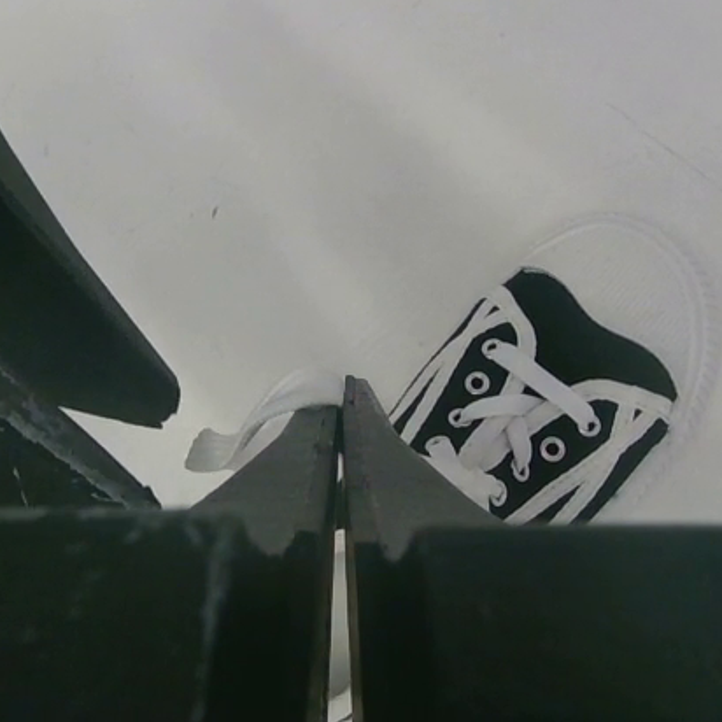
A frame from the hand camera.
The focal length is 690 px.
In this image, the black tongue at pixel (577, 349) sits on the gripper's right.
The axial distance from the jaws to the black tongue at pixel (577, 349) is 6.9 centimetres.
